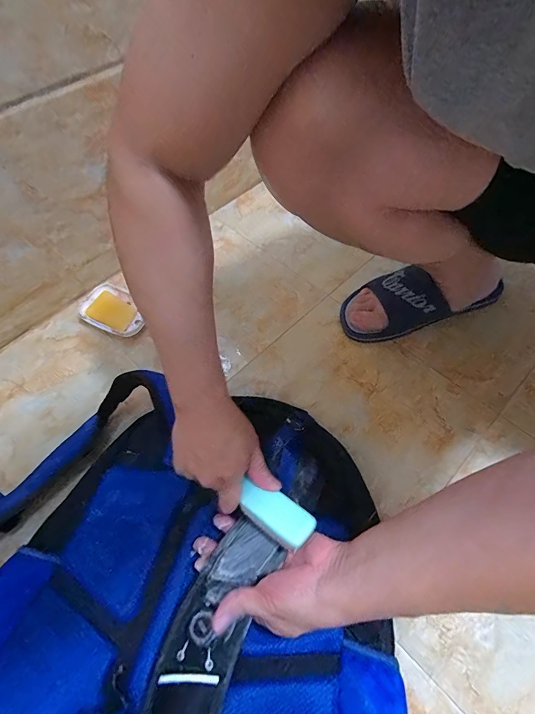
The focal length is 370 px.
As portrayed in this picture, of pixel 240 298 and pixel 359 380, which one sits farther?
pixel 240 298

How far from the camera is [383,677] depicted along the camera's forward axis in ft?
1.084

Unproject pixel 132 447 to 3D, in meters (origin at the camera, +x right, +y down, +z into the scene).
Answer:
(-0.160, 0.107, 0.443)

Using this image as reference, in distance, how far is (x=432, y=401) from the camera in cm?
51.2

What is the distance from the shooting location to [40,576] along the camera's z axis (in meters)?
0.368

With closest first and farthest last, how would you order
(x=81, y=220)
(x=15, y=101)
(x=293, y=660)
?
(x=293, y=660)
(x=15, y=101)
(x=81, y=220)

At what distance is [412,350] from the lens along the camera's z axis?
559mm

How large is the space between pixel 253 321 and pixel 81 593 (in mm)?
400

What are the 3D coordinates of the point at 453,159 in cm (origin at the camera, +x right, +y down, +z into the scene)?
(13.1, -14.0, 26.3)

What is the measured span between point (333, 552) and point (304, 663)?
0.106m

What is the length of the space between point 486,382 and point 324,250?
33.5cm

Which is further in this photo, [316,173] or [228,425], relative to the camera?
[228,425]

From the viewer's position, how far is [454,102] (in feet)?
0.662

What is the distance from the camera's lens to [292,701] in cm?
31.2

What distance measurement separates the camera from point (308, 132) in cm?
24.2

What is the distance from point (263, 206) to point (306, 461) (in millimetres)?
522

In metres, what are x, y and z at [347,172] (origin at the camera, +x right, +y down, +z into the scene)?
(0.057, -0.130, 0.263)

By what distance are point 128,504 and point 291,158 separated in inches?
15.03

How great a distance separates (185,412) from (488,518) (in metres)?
0.272

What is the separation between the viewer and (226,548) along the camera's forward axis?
0.371 m

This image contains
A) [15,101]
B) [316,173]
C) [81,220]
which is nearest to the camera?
[316,173]

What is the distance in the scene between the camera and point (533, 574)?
21.6 cm

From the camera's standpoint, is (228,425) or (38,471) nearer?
(228,425)
